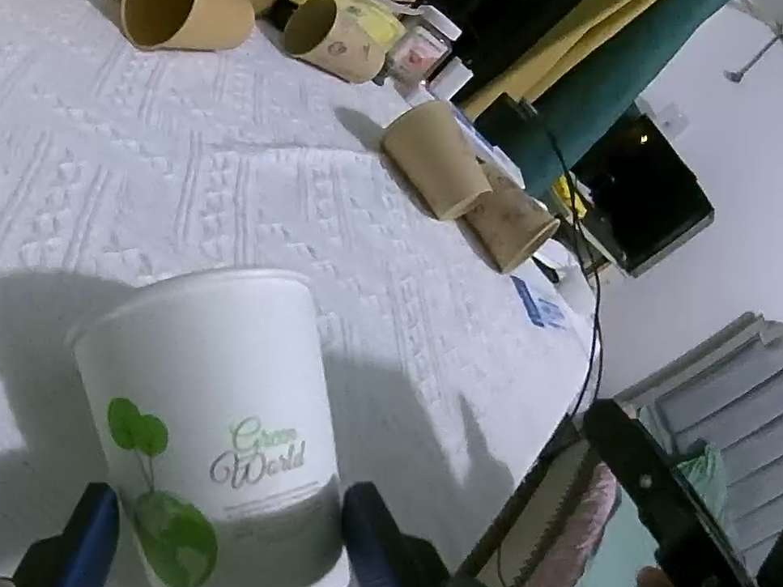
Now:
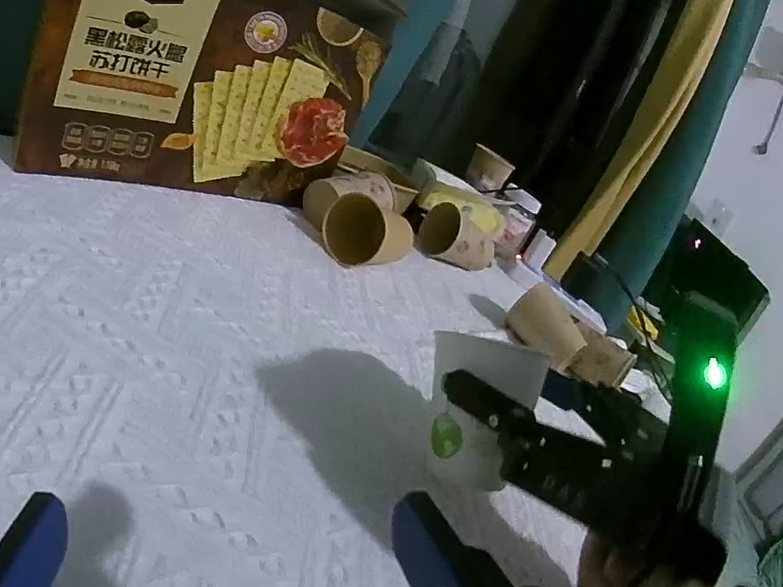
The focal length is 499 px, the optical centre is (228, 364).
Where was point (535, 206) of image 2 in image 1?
[454, 33]
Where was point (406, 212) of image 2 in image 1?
[271, 6]
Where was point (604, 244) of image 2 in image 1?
[541, 99]
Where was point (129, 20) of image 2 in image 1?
out of view
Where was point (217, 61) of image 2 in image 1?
out of view
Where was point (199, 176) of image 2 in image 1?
out of view
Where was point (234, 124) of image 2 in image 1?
out of view
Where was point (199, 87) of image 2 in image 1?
out of view
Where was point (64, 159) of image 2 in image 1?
out of view
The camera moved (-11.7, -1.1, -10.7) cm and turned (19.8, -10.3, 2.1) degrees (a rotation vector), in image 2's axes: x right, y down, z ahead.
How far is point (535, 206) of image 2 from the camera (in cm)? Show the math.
Match in image 1: (454, 33)
Lens distortion: too large to triangulate
Depth by eye ~ 65.9 cm
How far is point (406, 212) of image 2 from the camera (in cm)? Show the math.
Match in image 1: (271, 6)
Lens distortion: too large to triangulate
Depth by eye ~ 61.7 cm
